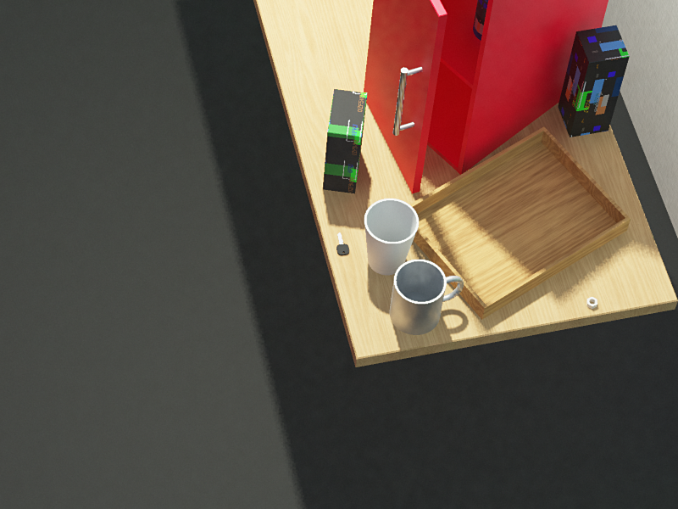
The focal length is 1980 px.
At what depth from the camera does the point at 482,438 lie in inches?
155.05

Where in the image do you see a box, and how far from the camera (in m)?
(344,141), 3.227 m

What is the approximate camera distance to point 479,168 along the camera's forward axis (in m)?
3.35

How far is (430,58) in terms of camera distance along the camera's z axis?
3.06m

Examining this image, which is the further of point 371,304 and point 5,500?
point 5,500

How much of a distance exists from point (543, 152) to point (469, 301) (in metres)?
0.34

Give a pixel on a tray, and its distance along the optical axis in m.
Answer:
(515, 221), 3.332 m

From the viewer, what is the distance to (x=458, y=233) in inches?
130.41

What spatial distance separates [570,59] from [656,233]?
96.3cm

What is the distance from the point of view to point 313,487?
3.86 m

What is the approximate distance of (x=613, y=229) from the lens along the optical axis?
10.809 feet

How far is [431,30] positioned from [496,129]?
38.7 centimetres

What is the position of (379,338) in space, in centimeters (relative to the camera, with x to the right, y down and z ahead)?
(6.5, 13.4, 319.7)

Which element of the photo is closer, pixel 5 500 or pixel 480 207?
pixel 480 207

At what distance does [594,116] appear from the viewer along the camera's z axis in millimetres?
3401

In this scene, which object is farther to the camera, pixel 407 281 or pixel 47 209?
pixel 47 209

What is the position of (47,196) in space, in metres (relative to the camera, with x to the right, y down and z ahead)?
(-0.615, -0.123, 4.194)

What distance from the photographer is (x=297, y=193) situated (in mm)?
4234

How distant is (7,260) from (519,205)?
124.8 centimetres
